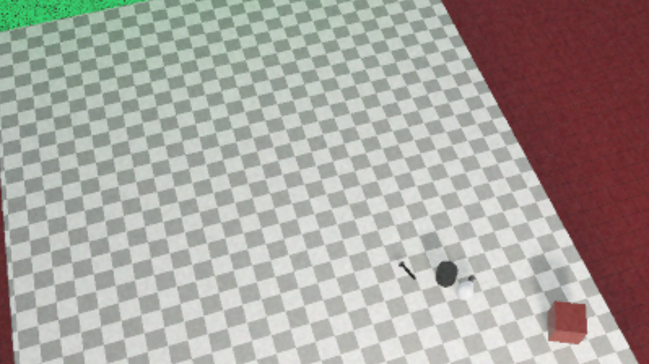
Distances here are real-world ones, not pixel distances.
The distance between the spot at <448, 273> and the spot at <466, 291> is 37 mm.
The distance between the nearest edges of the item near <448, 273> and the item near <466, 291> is 8 mm.
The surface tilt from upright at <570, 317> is 90°.
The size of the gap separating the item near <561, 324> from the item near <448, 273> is 141 mm.
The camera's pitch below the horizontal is 58°.
